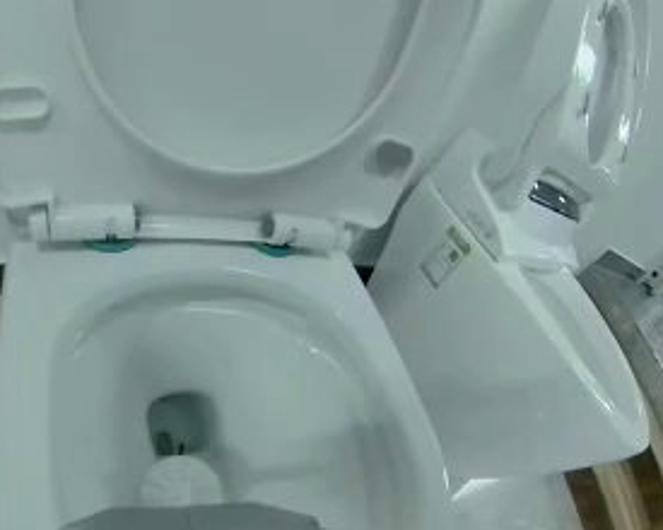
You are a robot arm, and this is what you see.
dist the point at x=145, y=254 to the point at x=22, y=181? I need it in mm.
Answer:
roughly 124 mm
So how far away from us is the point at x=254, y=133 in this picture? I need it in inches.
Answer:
roughly 11.9 in
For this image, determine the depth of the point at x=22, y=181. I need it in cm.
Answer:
roughly 21.4 cm
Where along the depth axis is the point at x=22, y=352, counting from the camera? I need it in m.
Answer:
roughly 0.187 m
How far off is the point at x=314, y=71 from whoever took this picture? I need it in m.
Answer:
roughly 0.298 m
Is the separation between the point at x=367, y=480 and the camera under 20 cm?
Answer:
nope
